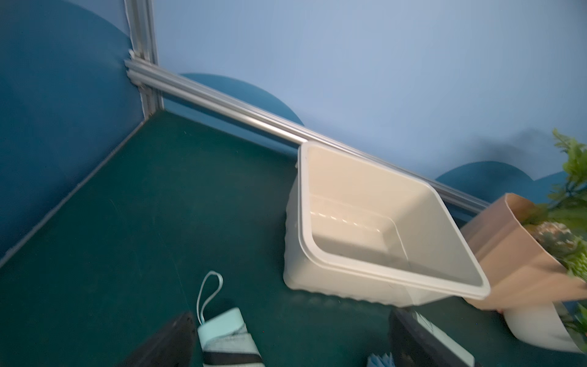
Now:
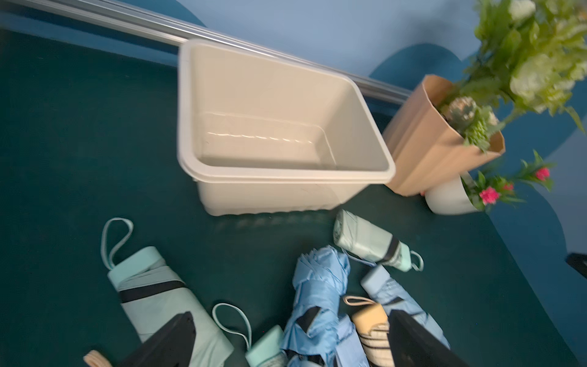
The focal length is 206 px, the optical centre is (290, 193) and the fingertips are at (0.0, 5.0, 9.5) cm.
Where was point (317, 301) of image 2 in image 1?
out of view
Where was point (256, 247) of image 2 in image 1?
[325, 333]
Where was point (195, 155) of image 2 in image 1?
[313, 239]
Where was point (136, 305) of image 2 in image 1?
out of view
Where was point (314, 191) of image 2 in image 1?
[396, 289]
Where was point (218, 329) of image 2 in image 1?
out of view
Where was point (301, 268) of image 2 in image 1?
out of view
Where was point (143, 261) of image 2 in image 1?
[230, 323]
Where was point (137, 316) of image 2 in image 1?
out of view
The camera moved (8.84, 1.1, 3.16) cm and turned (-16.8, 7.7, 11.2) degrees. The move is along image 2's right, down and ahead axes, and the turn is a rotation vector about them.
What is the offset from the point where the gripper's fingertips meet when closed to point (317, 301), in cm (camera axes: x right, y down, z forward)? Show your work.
In image 1: out of view, so can't triangulate
Depth by eye ≈ 25.3 cm
Right of the camera ≈ 3.4 cm
Down from the camera ≈ 12.4 cm
Offset = (right, down, depth) - fingertips = (3.4, 12.4, 25.3) - (0.0, 5.0, 9.5) = (3.4, 7.4, 15.8) cm
Between the fingers? no
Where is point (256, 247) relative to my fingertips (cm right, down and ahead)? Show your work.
In image 1: (325, 333)
Lens distortion: small
Corrected for the turn = (325, 333) rotated by (16.8, -7.7, -11.2) degrees = (312, 251)
Shift in x = 312 - 256 = 56 px
Pixels from centre = 312 - 290 = 22 px
Depth = (focal length · move right - pixels from centre · move ahead) / shift = (206 · 8.84 - 22 · 3.16) / 56 = (1821.04 - 69.52) / 56 = 1751.52 / 56 = 31.3 cm
Right of the camera ≈ -5.1 cm
Down from the camera ≈ 7.7 cm
Offset = (right, down, depth) - fingertips = (-5.1, 7.7, 31.3) - (0.0, 5.0, 9.5) = (-5.1, 2.7, 21.8) cm
Between the fingers? no
